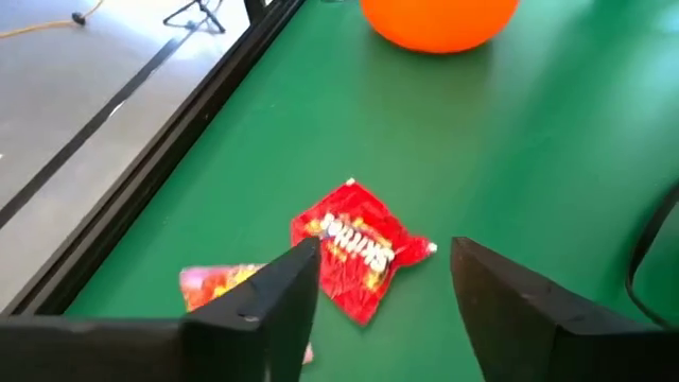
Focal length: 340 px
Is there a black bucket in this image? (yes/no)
no
Locate a red packet with one point. If something is missing from the image, reply null.
(x=361, y=249)
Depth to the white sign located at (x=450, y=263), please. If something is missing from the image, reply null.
null
What is the distance between the camera and the spot at (x=526, y=64)?
31 centimeters
Tell me how far into the scene the spot at (x=49, y=239) sits, measured from the camera.
120 centimeters
